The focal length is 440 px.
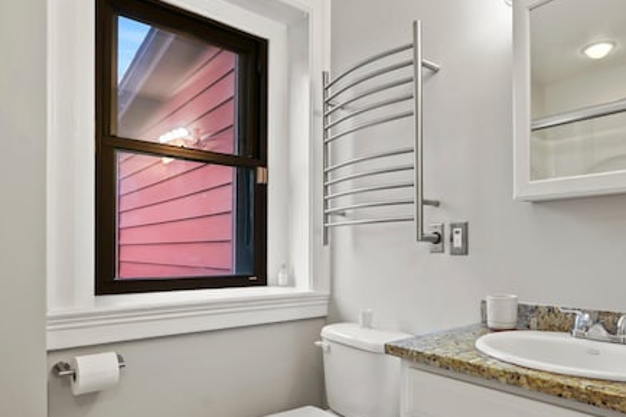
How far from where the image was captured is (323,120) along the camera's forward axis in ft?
6.96

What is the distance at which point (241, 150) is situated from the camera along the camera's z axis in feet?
7.49

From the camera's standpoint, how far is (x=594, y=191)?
1.11 meters

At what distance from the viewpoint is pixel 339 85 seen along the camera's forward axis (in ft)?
7.04

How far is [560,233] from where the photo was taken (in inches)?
48.5

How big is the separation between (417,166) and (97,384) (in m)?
1.30

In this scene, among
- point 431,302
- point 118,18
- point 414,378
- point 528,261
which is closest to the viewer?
point 414,378

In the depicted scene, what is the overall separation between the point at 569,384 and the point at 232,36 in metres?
2.11

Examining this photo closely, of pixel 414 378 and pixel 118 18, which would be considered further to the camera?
pixel 118 18

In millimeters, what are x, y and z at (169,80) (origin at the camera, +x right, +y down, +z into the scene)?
(-657, -592, 2157)

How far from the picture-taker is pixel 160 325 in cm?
170

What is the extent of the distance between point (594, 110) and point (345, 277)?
4.07 ft

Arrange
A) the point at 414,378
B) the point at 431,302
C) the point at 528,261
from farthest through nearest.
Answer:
the point at 431,302 > the point at 528,261 > the point at 414,378

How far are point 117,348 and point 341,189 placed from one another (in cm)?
113

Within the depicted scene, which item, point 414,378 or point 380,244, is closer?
point 414,378

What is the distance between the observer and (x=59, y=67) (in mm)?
1643

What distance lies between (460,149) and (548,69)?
15.0 inches

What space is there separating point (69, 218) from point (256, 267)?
0.89 m

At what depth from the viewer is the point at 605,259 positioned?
1.13 metres

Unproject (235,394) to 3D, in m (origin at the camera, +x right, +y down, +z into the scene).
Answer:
(-0.33, 0.81, 1.88)

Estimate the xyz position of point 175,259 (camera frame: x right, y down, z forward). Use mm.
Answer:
(-635, 243, 2106)

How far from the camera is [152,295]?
1.93 metres

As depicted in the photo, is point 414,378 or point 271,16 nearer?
point 414,378
